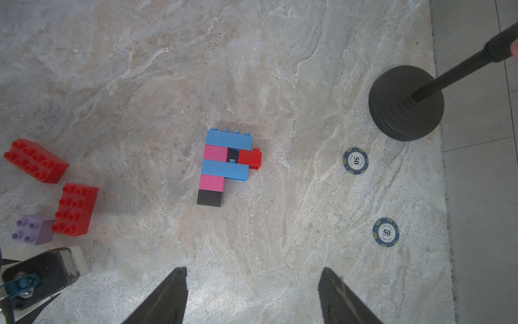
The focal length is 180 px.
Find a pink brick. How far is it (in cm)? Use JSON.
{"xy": [211, 182], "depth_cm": 24.6}
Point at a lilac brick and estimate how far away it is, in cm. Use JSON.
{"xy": [38, 225], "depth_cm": 24.2}
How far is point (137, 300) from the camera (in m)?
0.255
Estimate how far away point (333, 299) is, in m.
0.078
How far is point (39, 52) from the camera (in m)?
0.289
